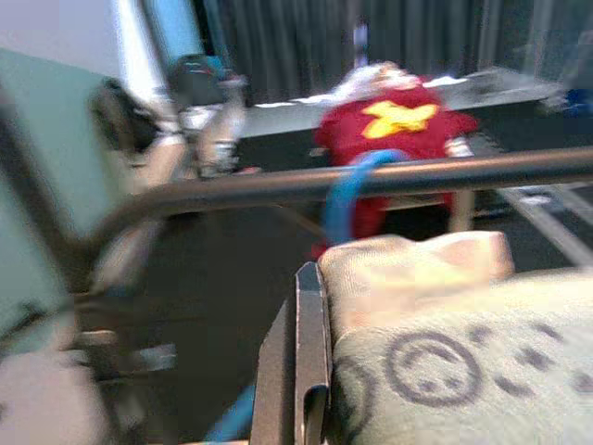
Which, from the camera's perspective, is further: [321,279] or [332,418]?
[321,279]

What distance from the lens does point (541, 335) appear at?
0.208ft

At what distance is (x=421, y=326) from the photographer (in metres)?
0.071

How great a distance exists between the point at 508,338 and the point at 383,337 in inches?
0.85

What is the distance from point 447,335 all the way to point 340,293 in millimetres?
31

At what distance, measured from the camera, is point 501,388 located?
6.1 centimetres

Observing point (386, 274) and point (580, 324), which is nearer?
point (580, 324)

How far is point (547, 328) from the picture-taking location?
0.208 ft

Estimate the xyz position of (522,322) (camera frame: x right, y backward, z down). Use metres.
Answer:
(0.039, -0.065, 0.017)

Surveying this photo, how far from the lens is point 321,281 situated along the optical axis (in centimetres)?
9.8

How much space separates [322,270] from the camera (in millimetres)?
110

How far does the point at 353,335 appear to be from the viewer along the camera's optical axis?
0.248 ft

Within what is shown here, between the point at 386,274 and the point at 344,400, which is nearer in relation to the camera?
the point at 344,400

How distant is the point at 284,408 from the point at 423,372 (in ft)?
0.081

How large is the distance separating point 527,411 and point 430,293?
34mm

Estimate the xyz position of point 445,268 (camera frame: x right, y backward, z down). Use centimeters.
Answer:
(4.2, -10.7, 1.3)

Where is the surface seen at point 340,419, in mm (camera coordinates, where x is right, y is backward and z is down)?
(8, -66, 35)

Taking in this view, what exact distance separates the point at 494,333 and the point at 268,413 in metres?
0.042

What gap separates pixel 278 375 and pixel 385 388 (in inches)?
0.77

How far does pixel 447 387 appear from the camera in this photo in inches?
2.45

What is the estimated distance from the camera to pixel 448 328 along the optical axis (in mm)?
70
